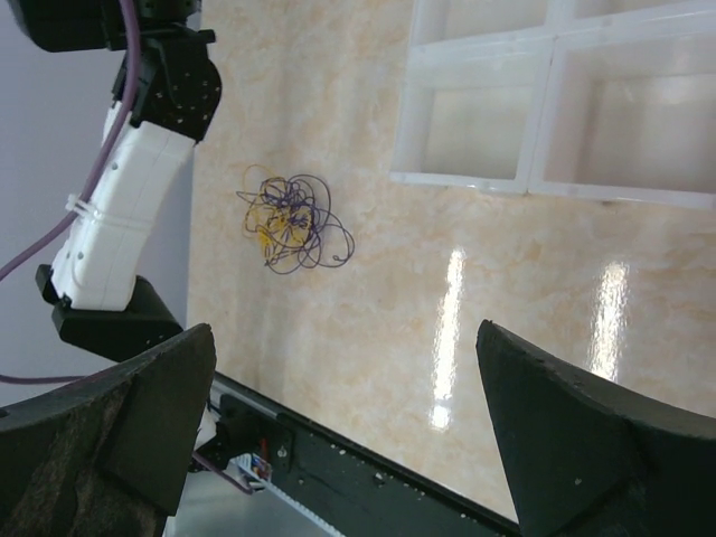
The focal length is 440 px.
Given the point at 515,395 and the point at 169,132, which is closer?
the point at 515,395

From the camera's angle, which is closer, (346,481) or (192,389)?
(192,389)

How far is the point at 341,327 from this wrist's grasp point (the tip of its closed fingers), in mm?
456

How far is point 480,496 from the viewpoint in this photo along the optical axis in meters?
0.47

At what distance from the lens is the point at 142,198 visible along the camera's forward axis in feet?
1.20

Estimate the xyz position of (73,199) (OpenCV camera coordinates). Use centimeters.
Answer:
(-24.1, -6.1, 36.7)

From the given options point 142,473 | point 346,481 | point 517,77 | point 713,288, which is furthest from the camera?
point 346,481

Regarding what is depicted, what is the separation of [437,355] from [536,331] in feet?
0.39

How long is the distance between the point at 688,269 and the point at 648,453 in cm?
36.1

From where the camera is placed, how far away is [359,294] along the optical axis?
0.58m

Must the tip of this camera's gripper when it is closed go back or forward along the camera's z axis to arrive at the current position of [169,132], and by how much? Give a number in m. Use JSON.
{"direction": "forward", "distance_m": 0.202}

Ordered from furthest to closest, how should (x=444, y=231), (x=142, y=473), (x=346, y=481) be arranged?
1. (x=346, y=481)
2. (x=444, y=231)
3. (x=142, y=473)

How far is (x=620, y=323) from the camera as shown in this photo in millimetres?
380

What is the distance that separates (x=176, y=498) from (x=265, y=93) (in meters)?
0.69

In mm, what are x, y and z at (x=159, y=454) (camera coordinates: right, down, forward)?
(-48, 44, 104)

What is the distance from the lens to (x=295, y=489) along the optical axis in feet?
2.17

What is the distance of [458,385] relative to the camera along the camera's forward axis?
48.6cm

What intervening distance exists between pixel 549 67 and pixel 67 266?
17.06 inches

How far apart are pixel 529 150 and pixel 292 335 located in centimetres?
44.2

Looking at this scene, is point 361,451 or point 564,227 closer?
point 564,227

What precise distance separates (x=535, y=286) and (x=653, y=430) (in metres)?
0.39

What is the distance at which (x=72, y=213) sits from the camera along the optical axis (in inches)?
14.71

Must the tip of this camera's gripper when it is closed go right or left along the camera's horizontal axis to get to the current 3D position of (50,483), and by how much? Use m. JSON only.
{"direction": "left", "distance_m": 0.043}

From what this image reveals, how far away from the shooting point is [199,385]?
0.13 m

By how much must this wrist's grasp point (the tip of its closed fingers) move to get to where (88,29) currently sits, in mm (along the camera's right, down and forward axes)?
(-179, -185, 146)

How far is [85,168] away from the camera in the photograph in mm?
767

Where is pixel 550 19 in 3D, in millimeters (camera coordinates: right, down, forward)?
(151, -197, 338)
